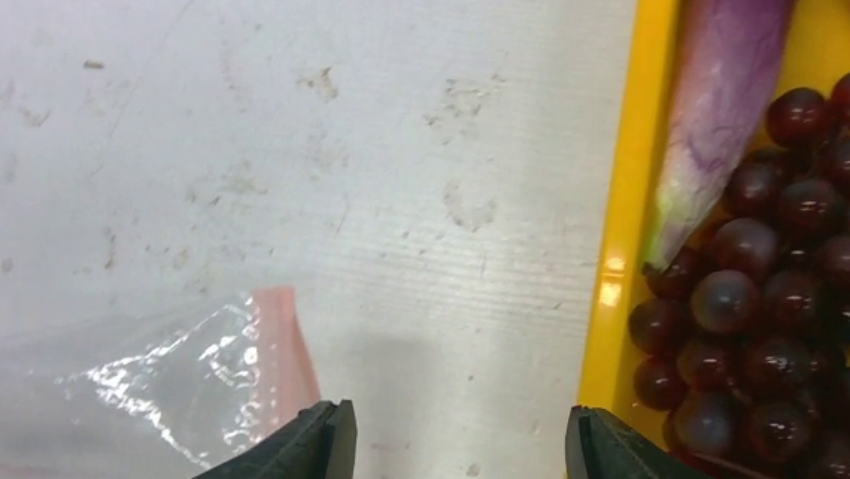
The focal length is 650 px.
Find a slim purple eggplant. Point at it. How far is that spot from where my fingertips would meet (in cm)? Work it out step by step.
Where the fingertips would meet: pixel (457, 414), depth ≈ 14.9 cm
Slim purple eggplant: pixel (737, 93), depth ≈ 21.0 cm
Ahead = object depth − fingertip depth = 21.0 − 14.9 = 6.1 cm
Right of the fingertips ≈ 9.0 cm
Down from the fingertips ≈ -9.7 cm
Straight-line distance = √(ahead² + right² + down²) = √(6.1² + 9.0² + (-9.7)²) = 14.6 cm
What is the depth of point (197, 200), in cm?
30.6
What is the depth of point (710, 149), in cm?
21.1
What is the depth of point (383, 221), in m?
0.287
